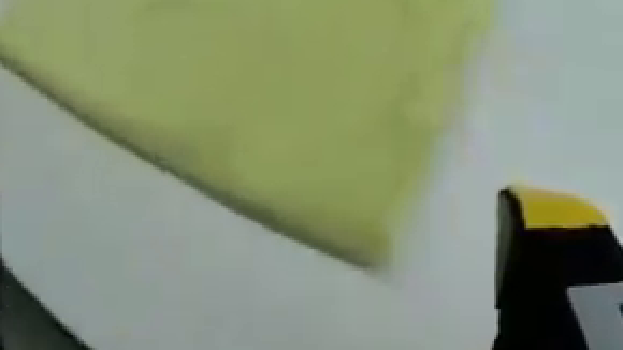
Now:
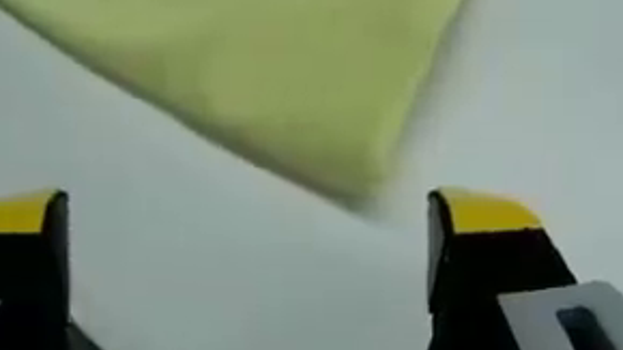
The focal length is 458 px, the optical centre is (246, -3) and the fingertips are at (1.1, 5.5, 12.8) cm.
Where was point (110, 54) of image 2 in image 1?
[116, 117]
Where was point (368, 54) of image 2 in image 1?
[376, 141]
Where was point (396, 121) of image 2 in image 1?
[403, 199]
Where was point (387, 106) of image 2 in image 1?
[395, 186]
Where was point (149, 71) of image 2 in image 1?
[156, 136]
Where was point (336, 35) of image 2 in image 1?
[345, 121]
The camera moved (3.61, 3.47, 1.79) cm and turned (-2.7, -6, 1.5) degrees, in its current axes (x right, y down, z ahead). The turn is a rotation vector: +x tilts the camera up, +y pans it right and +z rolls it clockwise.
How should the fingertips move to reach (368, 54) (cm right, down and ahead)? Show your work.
Match in image 1: (376, 141)
Lens distortion: too large to triangulate
Depth by eye ≈ 18.3 cm
Right of the camera = (x − centre x) × depth ÷ focal length = (368 − 246) × 18.3 ÷ 458 = 4.9 cm
Down from the camera = (y − centre y) × depth ÷ focal length = (54 − (-3)) × 18.3 ÷ 458 = 2.3 cm
From the fingertips = (right, down, depth) − fingertips = (4.9, 2.3, 18.3) − (1.1, 5.5, 12.8) = (3.8, -3.2, 5.5) cm
Would the fingertips close on that exact spot? no
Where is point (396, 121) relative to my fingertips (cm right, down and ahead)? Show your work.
Match in image 1: (403, 199)
Lens distortion: too large to triangulate
Depth by eye ≈ 15.7 cm
Right of the camera ≈ 5.5 cm
Down from the camera ≈ 4.5 cm
From the fingertips = (right, down, depth) − fingertips = (5.5, 4.5, 15.7) − (1.1, 5.5, 12.8) = (4.4, -1.0, 2.9) cm
Would the fingertips close on that exact spot? no
